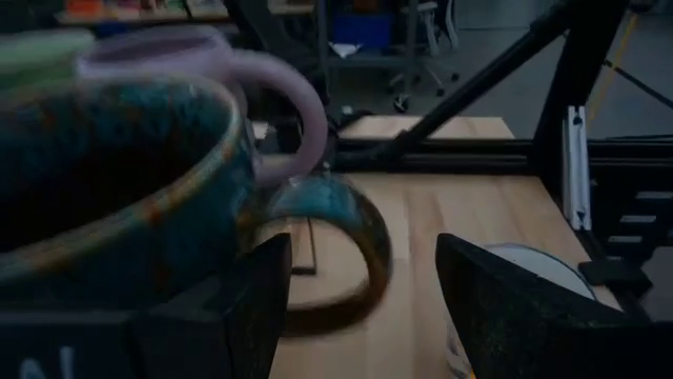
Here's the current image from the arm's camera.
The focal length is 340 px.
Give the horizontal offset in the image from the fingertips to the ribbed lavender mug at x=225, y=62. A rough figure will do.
Roughly 7 centimeters to the left for the ribbed lavender mug at x=225, y=62.
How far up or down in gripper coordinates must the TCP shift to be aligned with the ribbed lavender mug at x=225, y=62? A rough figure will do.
In the gripper's frame, the vertical correction needed to align with the ribbed lavender mug at x=225, y=62 is 6 centimeters up.
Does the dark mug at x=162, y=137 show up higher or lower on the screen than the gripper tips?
The dark mug at x=162, y=137 is higher in the frame.
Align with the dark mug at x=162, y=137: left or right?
My answer: left.
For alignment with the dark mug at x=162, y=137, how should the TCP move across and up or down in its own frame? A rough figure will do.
To line the gripper up with the dark mug at x=162, y=137 in its own frame, it should move 8 centimeters to the left and 3 centimeters up.
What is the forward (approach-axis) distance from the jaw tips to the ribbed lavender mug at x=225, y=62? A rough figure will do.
10 centimeters in the pointing direction.
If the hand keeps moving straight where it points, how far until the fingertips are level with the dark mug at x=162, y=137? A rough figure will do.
Roughly 3 centimeters ahead of the tips.
